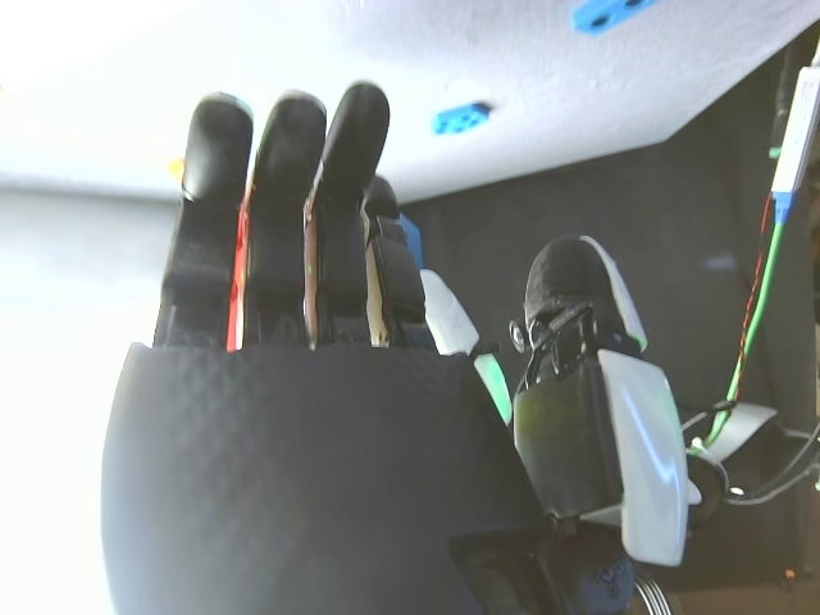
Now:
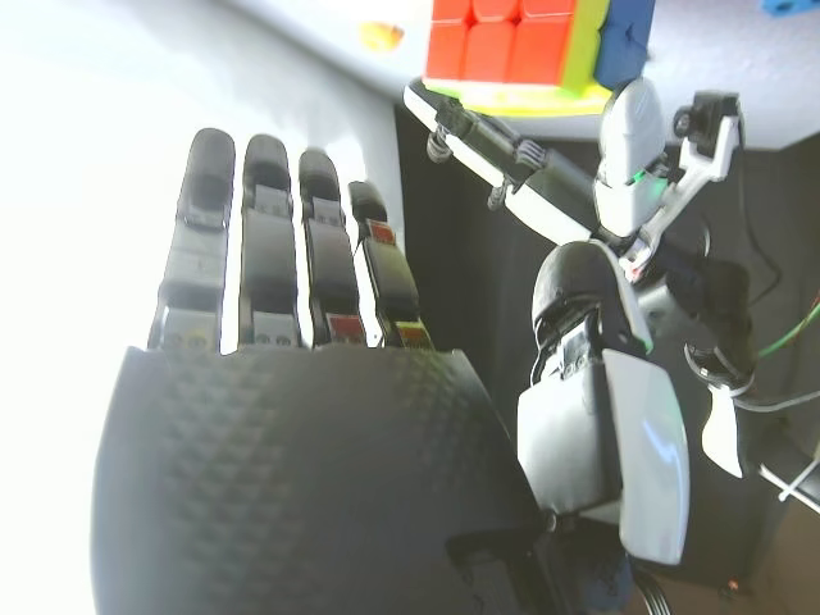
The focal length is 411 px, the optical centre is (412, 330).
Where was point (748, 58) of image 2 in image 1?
[592, 77]
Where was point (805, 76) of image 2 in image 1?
[657, 76]
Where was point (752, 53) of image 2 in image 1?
[593, 72]
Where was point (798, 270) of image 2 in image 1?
[729, 246]
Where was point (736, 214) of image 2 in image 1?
[649, 212]
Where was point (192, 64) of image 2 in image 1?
out of view
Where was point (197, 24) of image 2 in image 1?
out of view
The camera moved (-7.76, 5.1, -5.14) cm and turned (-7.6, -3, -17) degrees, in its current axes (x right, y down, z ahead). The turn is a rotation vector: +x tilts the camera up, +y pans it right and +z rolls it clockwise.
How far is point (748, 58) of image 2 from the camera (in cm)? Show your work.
Same point in image 1: (592, 77)
Lens distortion: too large to triangulate
Depth by eye ≈ 34.3 cm
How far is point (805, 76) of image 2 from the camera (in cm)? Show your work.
Same point in image 1: (657, 76)
Lens distortion: too large to triangulate
Depth by eye ≈ 36.3 cm
